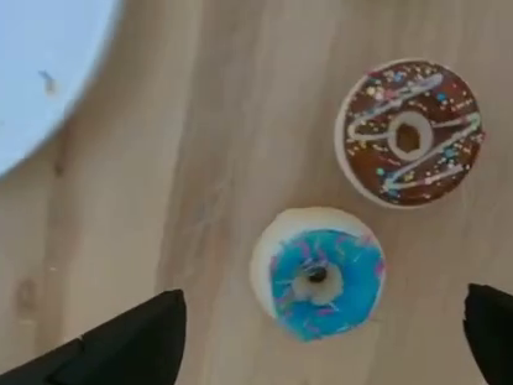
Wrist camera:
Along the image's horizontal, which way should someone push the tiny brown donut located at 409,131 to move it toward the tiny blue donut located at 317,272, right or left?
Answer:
left
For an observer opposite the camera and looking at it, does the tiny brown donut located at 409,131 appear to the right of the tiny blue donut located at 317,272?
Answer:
no
